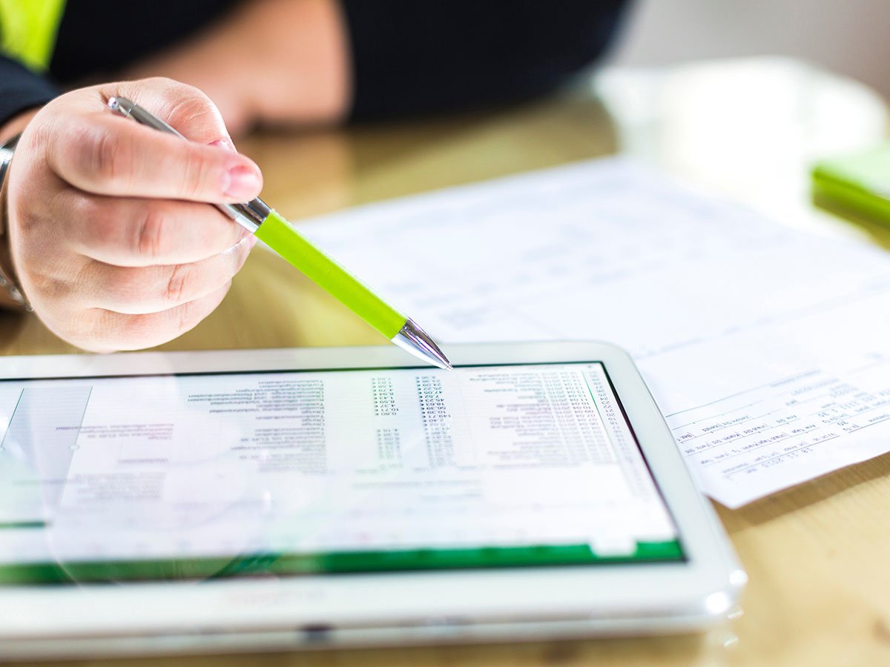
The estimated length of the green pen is thirteen centimetres.
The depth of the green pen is thirty-seven centimetres.
